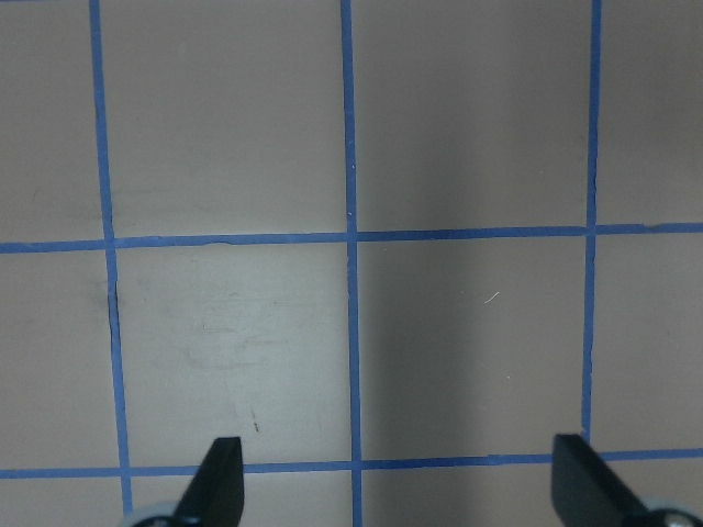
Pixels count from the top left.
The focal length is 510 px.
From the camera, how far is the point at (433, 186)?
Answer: Judging by eye, the point at (433, 186) is 50.9 centimeters from the camera.
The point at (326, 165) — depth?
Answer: From where the picture was taken, the point at (326, 165) is about 50.6 centimeters away.
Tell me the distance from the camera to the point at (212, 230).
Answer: In camera coordinates, the point at (212, 230) has a depth of 51.0 centimeters.
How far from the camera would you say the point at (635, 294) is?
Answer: Looking through the camera, the point at (635, 294) is about 52.3 centimeters away.
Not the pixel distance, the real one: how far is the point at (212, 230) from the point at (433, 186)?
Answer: Between the point at (212, 230) and the point at (433, 186), the distance is 22.6 centimeters.
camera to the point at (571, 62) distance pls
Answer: The camera depth at the point at (571, 62) is 50.0 centimeters.
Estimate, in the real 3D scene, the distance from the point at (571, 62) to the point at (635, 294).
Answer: The point at (635, 294) lies at a distance from the point at (571, 62) of about 24.4 centimeters.
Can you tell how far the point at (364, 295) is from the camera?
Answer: The camera is separated from the point at (364, 295) by 51.8 centimeters.
